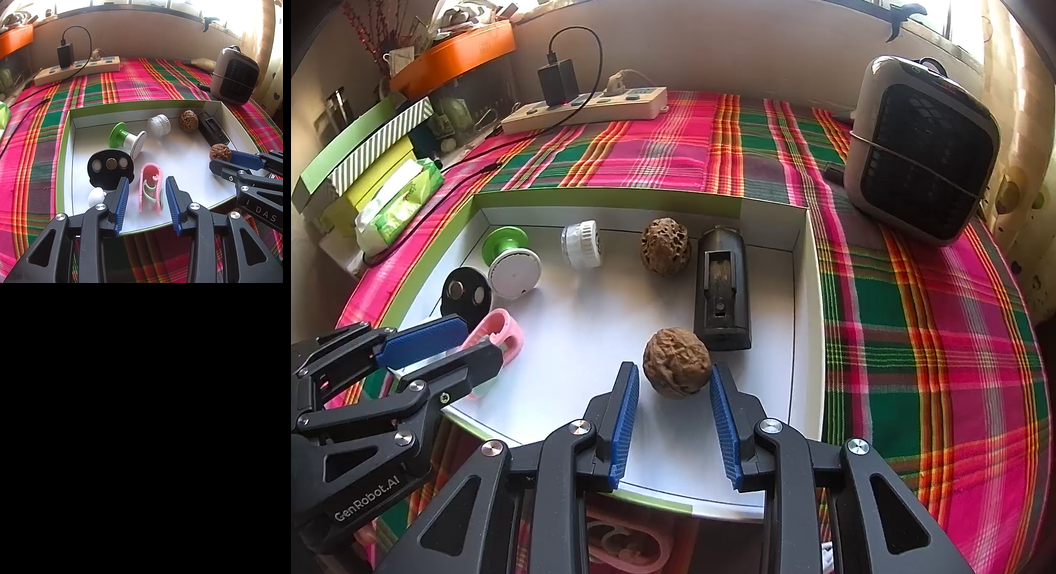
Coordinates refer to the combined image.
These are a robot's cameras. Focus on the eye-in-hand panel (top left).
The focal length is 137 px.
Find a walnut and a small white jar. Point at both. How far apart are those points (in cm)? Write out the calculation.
Walnut: at (220, 152), depth ≈ 14.9 cm
Small white jar: at (159, 126), depth ≈ 16.4 cm
Gap across the image ≈ 8.2 cm
Depth gap = 16.4 − 14.9 = 1.5 cm
Total distance = √(gap across the image² + depth gap²) = √(8.2² + 1.5²) = 8.3 cm
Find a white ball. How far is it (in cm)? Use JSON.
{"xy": [95, 198], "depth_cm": 10.1}
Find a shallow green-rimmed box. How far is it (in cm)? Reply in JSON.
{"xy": [67, 150], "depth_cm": 13.0}
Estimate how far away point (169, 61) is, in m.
0.435
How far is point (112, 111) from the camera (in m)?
0.174
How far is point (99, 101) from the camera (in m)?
0.223
